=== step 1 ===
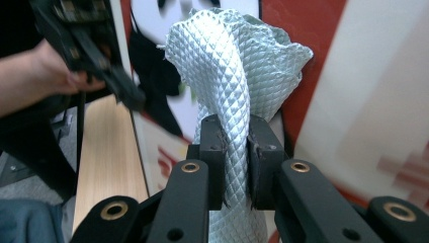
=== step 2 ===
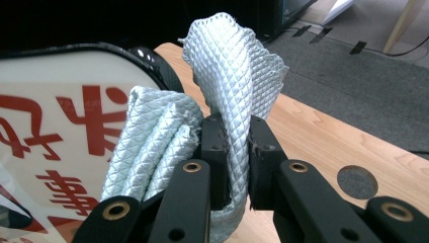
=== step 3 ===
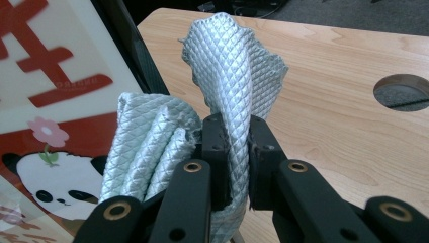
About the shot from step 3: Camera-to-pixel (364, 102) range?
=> 23.3 cm.
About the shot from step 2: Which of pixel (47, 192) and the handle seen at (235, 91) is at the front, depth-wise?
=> The handle seen at (235, 91) is in front.
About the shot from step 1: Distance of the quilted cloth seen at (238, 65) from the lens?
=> About 7.9 cm.
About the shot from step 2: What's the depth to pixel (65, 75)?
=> The camera is 8.9 cm from pixel (65, 75).
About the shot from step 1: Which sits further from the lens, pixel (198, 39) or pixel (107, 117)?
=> pixel (107, 117)
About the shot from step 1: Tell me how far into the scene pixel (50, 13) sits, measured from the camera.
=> That's 18.2 cm.
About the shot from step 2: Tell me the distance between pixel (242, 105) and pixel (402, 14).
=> About 154.1 cm apart.
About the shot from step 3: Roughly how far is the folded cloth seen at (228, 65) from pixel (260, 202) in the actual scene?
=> roughly 5.6 cm
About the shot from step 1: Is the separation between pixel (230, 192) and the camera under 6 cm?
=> No.
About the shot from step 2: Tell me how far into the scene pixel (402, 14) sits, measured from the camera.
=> Estimated at 114.5 cm.
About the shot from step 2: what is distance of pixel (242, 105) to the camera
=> It's 9.1 cm away.
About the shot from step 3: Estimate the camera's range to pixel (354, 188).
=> Roughly 19.3 cm.
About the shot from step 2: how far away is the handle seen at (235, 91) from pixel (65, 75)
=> That's roughly 7.0 cm.
